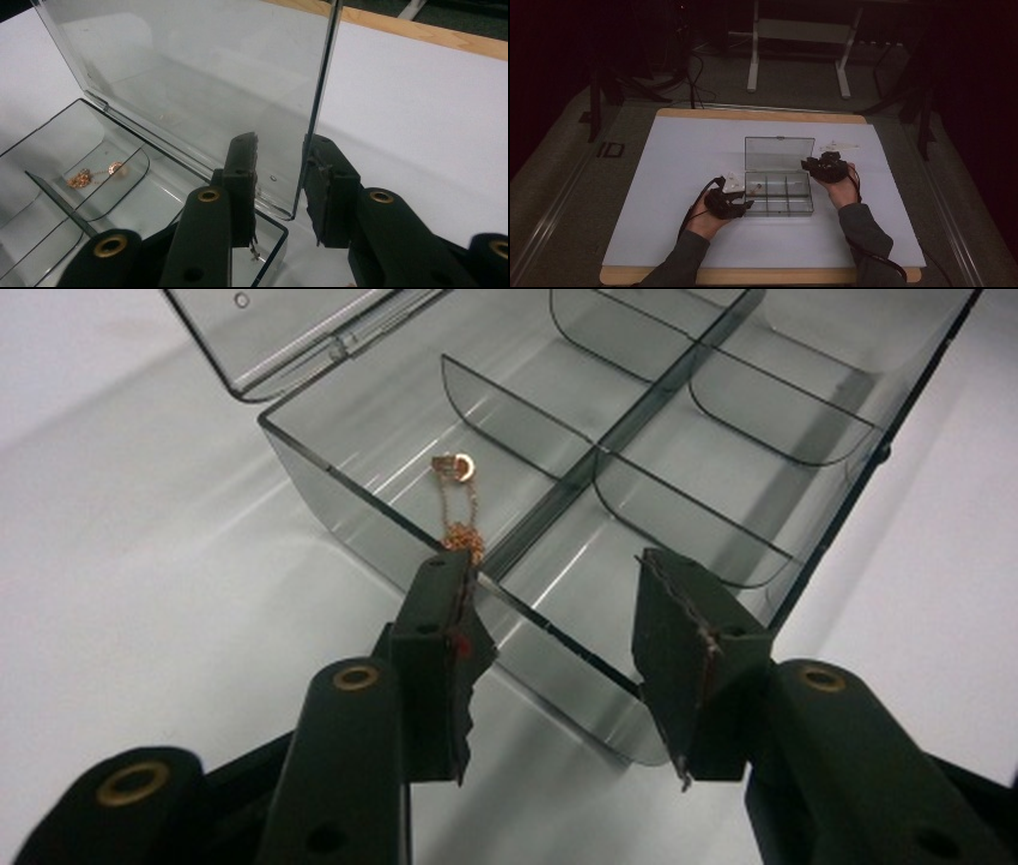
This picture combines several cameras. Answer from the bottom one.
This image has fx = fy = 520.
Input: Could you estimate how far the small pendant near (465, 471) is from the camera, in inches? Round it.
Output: Roughly 7 in.
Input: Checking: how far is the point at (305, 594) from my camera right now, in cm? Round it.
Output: Roughly 15 cm.
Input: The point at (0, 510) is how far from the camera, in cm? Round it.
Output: Roughly 16 cm.
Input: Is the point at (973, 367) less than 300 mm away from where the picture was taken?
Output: Yes.
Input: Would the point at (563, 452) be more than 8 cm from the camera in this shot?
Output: Yes.
